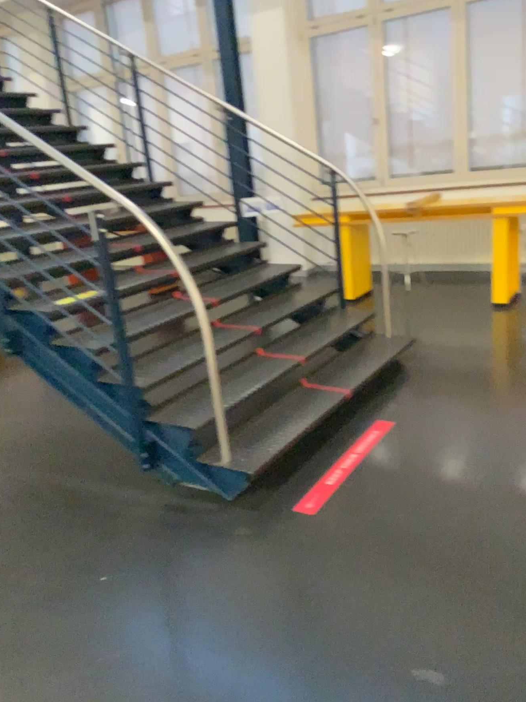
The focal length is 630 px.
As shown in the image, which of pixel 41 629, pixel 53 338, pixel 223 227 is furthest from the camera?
pixel 223 227

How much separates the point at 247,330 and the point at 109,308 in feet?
3.93

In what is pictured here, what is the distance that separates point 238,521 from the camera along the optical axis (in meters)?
2.74

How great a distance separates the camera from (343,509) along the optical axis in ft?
8.99

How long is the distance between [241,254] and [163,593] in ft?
9.31

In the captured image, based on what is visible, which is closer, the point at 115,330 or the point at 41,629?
the point at 41,629

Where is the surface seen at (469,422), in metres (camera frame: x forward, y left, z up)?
(3.41, -1.11, -0.39)

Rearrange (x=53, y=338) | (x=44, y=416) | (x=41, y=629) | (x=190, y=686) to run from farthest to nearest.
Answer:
(x=44, y=416) > (x=53, y=338) > (x=41, y=629) > (x=190, y=686)

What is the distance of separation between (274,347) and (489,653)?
2.33 m

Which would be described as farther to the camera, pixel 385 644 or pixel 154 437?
pixel 154 437

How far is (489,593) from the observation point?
2168 millimetres

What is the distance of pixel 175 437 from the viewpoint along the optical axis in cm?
302

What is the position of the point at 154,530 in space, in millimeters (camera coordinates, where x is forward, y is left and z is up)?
(2747, 472, -782)

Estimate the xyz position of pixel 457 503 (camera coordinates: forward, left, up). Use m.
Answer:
(2.70, -0.82, -0.65)

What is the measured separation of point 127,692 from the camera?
1.90m

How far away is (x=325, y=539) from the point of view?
100 inches

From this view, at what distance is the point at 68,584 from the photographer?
8.03ft

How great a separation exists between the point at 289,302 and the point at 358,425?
1.27 meters

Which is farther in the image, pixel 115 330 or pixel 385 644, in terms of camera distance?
pixel 115 330

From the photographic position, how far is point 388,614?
6.94ft

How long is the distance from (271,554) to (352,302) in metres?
2.69

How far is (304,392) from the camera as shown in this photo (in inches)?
142

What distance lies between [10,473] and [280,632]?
2.00 m
